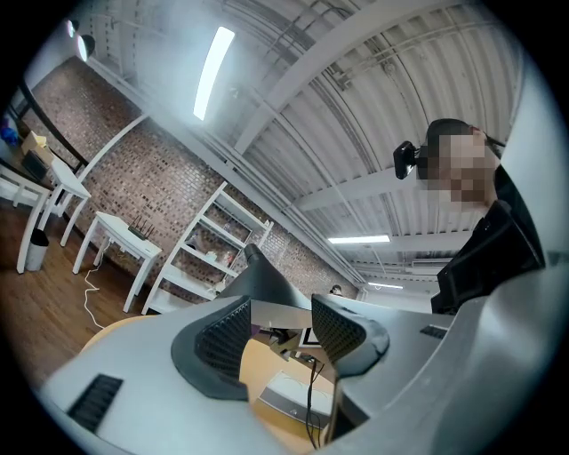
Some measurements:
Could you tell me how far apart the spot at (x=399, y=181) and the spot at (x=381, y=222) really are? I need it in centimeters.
123.9
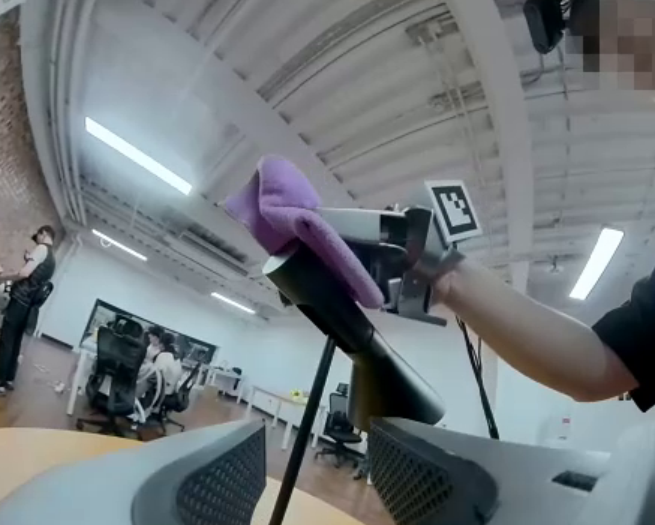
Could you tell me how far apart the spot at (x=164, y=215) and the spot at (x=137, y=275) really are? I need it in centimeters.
187.9
